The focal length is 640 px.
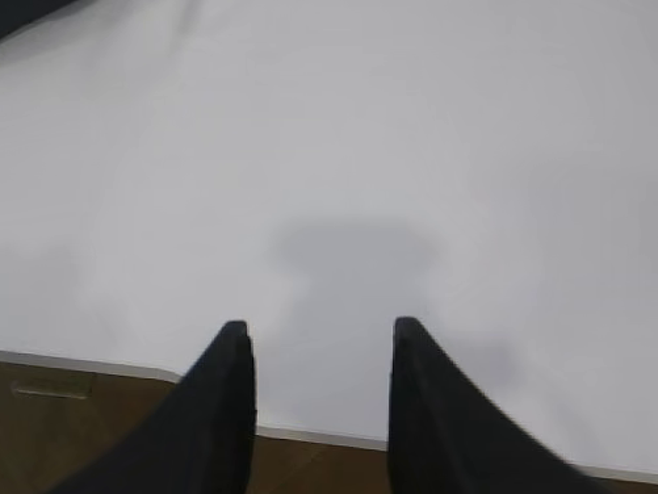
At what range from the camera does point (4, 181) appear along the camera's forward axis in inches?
16.44

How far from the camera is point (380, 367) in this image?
0.368 meters

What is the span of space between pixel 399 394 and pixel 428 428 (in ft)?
0.067

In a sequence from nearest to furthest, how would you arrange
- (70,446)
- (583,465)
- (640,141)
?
(583,465), (640,141), (70,446)

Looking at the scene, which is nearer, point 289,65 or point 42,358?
point 42,358

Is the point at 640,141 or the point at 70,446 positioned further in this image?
the point at 70,446

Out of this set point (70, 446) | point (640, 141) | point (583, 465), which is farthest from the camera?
point (70, 446)

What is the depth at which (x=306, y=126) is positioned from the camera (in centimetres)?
46.2

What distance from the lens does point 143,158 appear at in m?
0.436

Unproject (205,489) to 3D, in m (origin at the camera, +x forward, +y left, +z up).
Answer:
(0.079, 0.015, -0.029)

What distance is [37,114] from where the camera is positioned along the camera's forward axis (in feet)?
1.477

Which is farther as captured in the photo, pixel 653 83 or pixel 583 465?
pixel 653 83

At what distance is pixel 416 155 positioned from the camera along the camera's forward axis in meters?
0.454

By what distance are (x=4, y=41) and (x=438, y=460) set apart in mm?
514

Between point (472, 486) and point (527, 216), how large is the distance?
38.2cm

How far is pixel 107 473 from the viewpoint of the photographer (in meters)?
0.075

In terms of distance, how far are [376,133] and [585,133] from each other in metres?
0.155

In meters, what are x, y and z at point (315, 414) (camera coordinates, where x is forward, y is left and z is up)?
(0.351, 0.007, -0.090)

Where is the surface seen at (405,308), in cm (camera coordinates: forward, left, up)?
(38.9, -4.6, -3.7)

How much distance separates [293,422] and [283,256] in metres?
0.103

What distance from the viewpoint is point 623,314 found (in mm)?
396

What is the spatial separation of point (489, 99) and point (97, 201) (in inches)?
11.52

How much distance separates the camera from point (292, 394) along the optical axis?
0.356 m
